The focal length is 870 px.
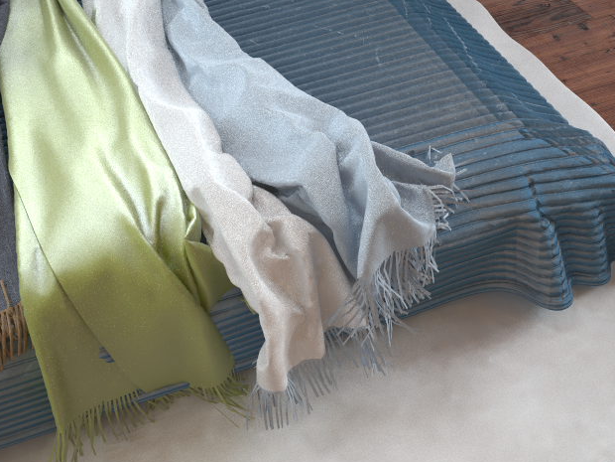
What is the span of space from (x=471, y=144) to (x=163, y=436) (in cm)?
74

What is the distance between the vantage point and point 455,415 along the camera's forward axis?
152 cm

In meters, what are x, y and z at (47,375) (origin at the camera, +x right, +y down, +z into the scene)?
(-0.40, 0.22, 1.38)

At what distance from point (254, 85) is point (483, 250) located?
509 millimetres

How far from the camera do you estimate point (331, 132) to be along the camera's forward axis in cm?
152

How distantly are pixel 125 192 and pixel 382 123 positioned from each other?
0.51 m

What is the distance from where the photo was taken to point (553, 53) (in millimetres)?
2272

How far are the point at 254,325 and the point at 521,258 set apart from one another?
49 cm

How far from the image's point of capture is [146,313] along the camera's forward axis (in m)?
1.41

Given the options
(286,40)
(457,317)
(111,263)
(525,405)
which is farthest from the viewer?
(286,40)

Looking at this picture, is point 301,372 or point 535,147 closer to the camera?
point 301,372

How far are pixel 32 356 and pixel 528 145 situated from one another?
931mm

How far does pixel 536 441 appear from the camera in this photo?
1.48m

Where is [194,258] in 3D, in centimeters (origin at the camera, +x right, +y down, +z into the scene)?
(-18, 4, 138)

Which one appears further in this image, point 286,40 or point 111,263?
point 286,40

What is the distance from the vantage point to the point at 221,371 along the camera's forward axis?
5.01 feet

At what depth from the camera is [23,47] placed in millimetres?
1824

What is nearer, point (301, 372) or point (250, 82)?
point (301, 372)

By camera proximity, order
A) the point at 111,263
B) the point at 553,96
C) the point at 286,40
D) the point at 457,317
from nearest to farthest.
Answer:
the point at 111,263
the point at 457,317
the point at 286,40
the point at 553,96

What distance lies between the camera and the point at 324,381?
62.8 inches

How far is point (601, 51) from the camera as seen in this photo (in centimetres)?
226

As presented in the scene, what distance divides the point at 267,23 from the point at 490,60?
0.50 metres

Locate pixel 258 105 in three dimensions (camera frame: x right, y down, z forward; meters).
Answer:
(-0.09, -0.23, 1.56)
